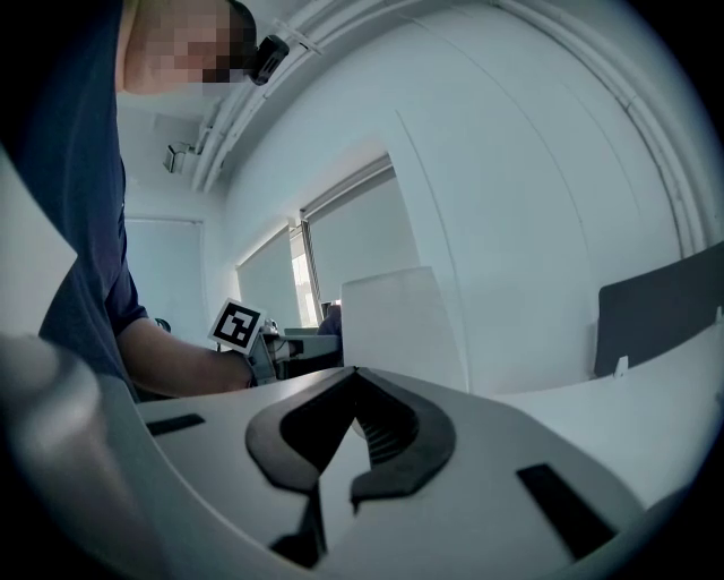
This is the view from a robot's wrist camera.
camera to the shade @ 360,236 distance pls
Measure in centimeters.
87
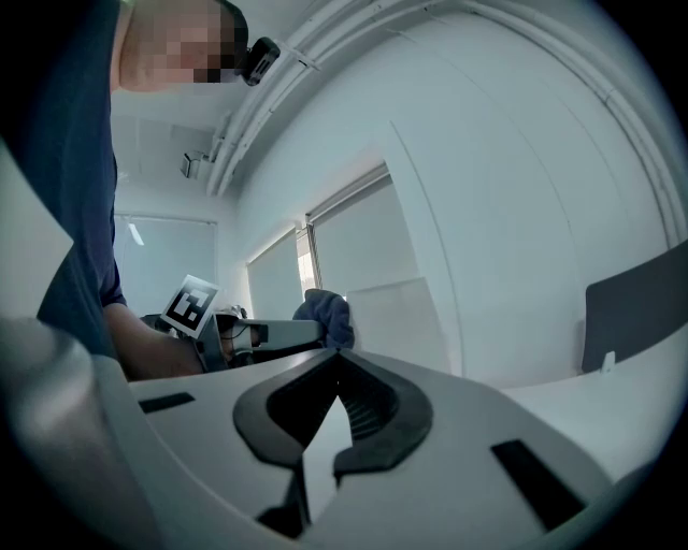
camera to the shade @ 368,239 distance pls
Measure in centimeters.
88
